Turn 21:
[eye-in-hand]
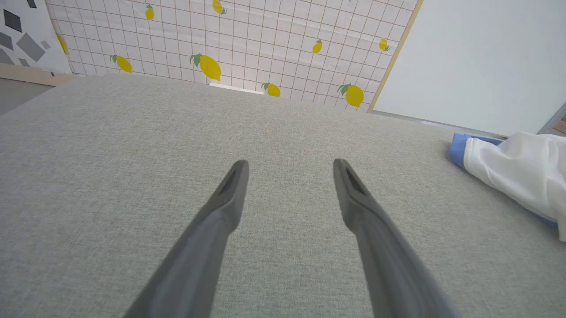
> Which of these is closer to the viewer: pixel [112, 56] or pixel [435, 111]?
pixel [112, 56]
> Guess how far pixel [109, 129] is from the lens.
Depth: 23.5 centimeters.
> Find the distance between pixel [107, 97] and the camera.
28.8 centimeters or so.
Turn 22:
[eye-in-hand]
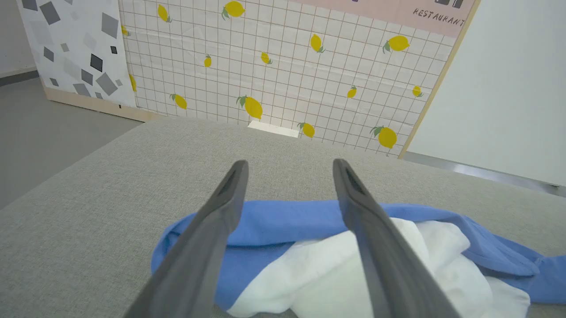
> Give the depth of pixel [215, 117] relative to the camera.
Approximately 97.4 centimeters.
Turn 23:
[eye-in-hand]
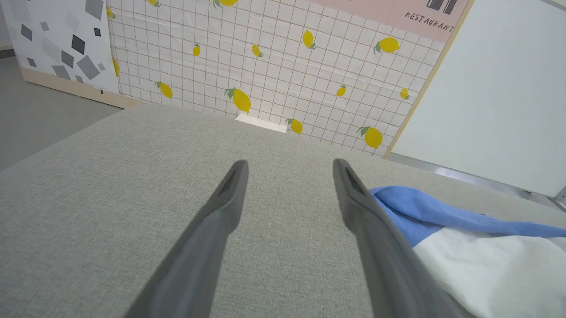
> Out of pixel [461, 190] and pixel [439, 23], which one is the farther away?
Pixel [439, 23] is further.
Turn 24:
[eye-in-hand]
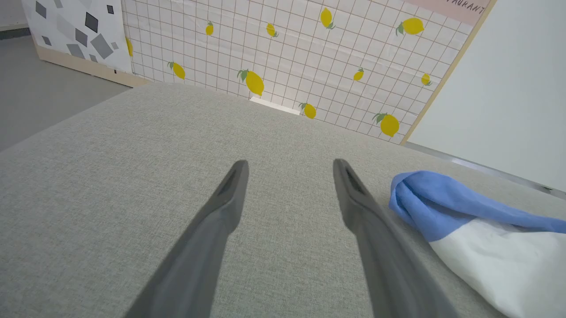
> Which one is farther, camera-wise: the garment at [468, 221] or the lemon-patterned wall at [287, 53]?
It would be the lemon-patterned wall.
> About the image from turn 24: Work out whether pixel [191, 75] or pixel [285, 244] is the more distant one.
Pixel [191, 75] sits farther back.
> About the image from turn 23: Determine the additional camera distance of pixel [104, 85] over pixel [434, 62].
Estimated 21.4 centimeters.
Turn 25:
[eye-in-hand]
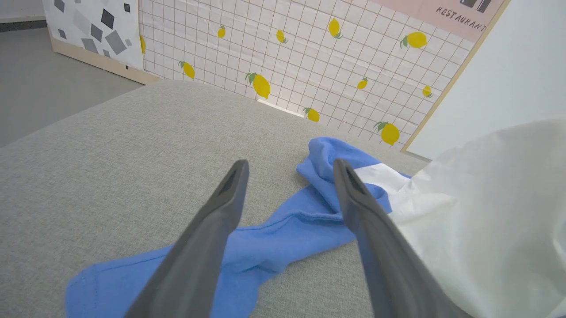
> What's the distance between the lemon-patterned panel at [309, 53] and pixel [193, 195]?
Close to 75.2 centimeters.
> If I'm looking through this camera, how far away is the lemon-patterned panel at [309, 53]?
It's roughly 81.4 centimeters from the lens.
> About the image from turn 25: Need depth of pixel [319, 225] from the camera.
I'd estimate 20.9 centimeters.
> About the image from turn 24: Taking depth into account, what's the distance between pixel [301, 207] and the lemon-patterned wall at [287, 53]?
About 71.8 centimeters.
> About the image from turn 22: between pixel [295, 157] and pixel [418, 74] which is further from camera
Pixel [418, 74] is further.
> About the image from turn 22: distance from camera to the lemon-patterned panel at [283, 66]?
That's 82.6 centimeters.
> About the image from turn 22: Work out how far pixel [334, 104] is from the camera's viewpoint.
Roughly 87.2 centimeters.
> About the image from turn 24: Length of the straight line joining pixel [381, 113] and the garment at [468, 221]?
Somewhere around 71.7 centimeters.
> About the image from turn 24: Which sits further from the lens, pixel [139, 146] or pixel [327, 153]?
Looks like pixel [327, 153].
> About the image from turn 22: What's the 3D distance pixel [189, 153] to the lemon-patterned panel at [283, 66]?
About 61.1 centimeters.
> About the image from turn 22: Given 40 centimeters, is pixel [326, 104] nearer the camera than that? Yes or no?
No
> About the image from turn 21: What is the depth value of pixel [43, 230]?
Looks like 14.4 centimeters.
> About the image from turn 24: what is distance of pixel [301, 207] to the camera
The depth is 22.5 centimeters.
